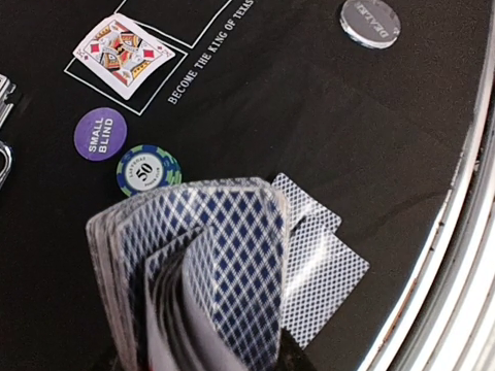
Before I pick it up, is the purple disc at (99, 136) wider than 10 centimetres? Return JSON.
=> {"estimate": false}
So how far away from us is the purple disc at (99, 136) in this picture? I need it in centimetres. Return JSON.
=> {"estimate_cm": 27.9}
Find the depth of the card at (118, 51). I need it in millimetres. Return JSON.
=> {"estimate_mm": 302}
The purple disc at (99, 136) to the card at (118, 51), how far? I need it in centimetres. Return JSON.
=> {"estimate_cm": 8.4}
